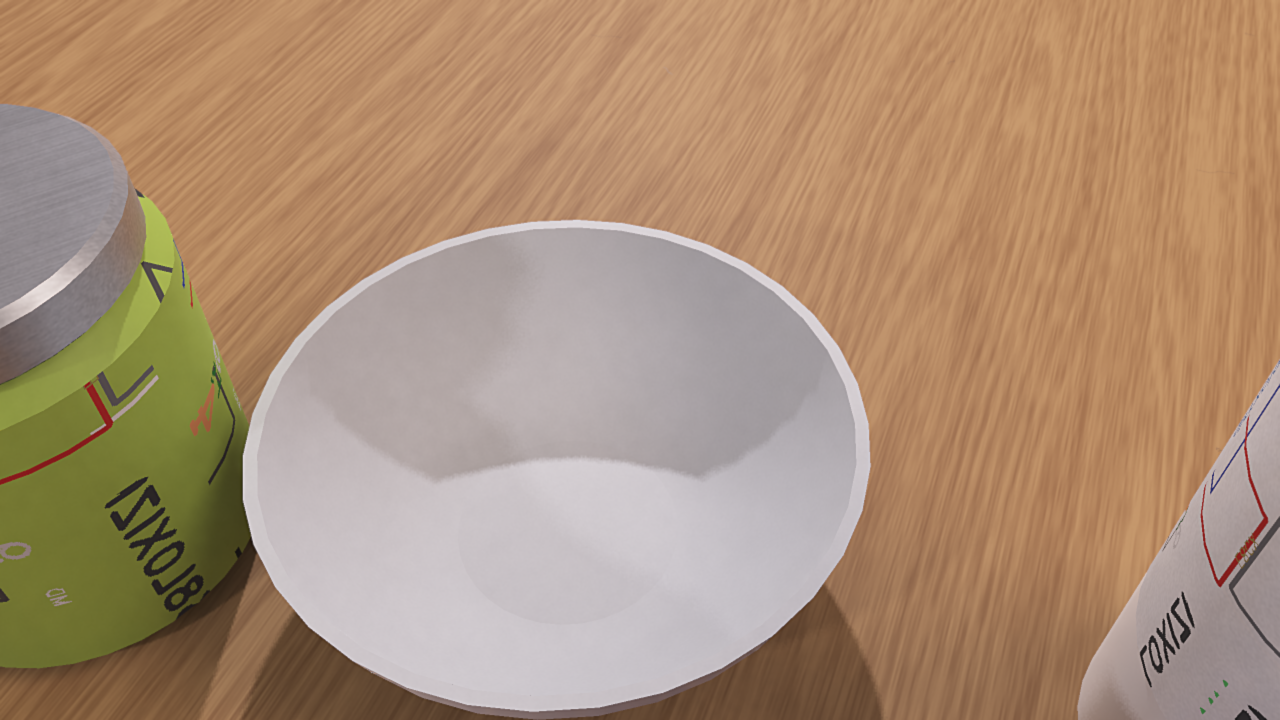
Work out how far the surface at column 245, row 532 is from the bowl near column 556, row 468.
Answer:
about 7.9 centimeters
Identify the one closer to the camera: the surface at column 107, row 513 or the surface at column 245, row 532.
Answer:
the surface at column 107, row 513
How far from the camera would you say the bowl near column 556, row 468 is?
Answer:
about 29.0 centimeters
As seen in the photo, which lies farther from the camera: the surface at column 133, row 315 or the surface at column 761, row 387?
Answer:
the surface at column 761, row 387
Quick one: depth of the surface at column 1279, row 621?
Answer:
about 17.1 centimeters
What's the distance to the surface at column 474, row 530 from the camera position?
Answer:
about 27.7 centimeters
